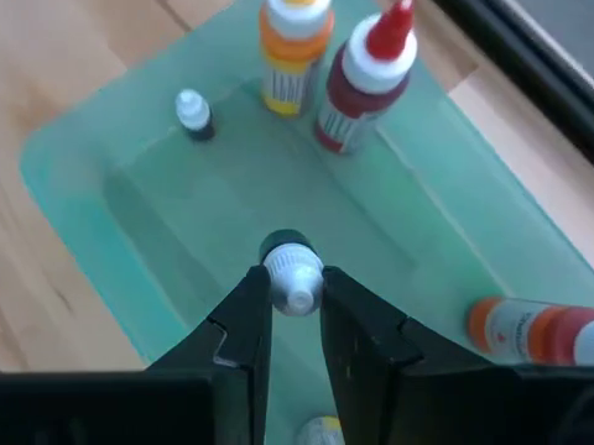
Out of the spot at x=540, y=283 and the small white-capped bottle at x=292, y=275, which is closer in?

The small white-capped bottle at x=292, y=275

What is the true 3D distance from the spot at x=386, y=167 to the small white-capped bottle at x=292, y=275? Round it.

Roughly 17 cm

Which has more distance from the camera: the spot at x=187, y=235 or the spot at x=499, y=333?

The spot at x=187, y=235

